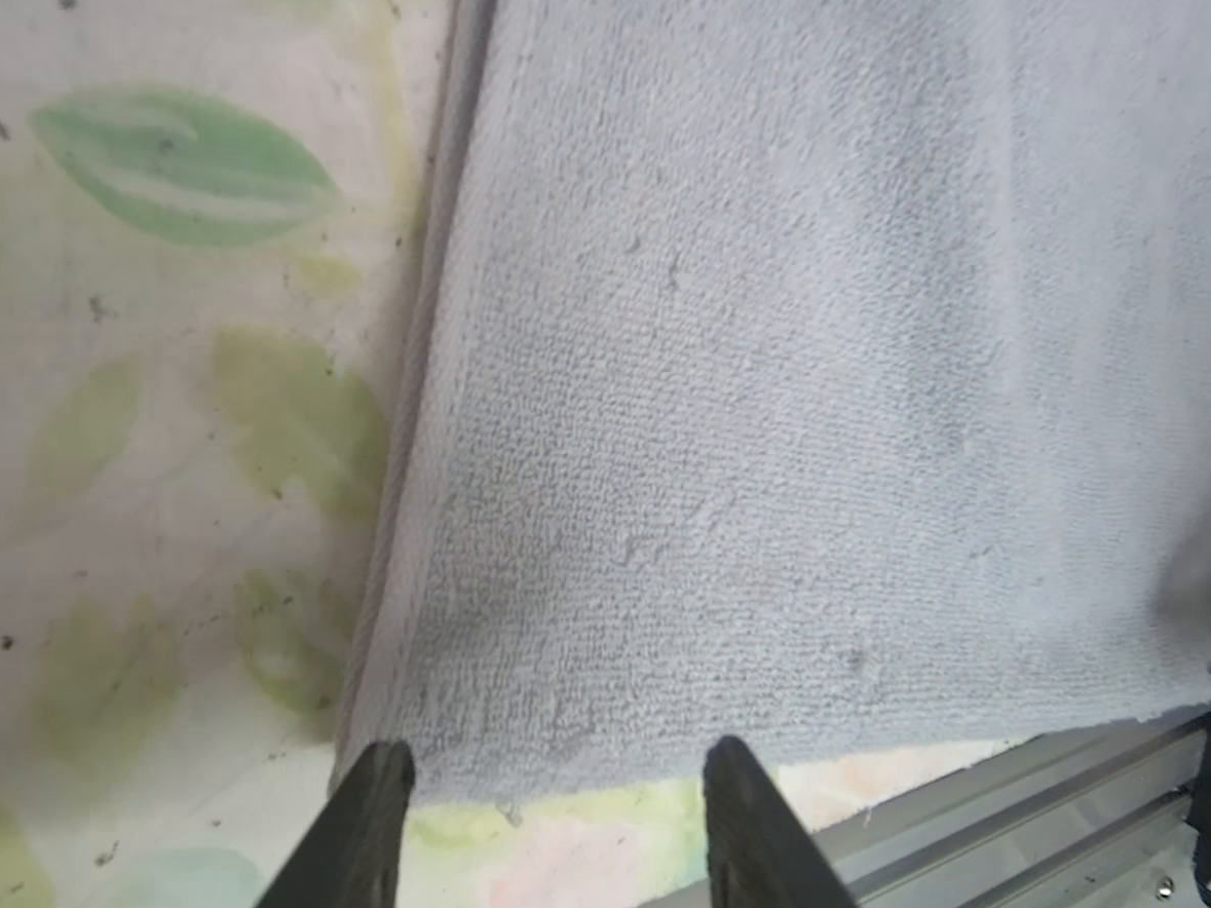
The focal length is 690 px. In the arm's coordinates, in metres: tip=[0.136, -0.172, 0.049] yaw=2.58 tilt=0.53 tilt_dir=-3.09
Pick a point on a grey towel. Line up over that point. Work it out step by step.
Grey towel: at (886, 252)
Going straight down, the gripper lands at: (468, 661)
Error right in the image: about 0.093 m
Error up in the image: about 0.068 m
Image right, in the arm's axes = (cos(yaw), sin(yaw)) = (cos(2.58), sin(2.58)) = (-0.846, 0.533)
Image up, in the arm's axes = (-sin(yaw), cos(yaw)) = (-0.533, -0.846)
Move = error right * image right + error up * image up = 0.093 * (-0.846, 0.533) + 0.068 * (-0.533, -0.846) = (-0.115, -0.008) m
Target = tip + move = (0.136, -0.172) + (-0.115, -0.008) = (0.021, -0.180) m
Length of the move = sqrt((-0.115)^2 + (-0.008)^2) = 0.115 m
Lined up before moving (within 0.02 m)? 0.115 >= 0.02, so no
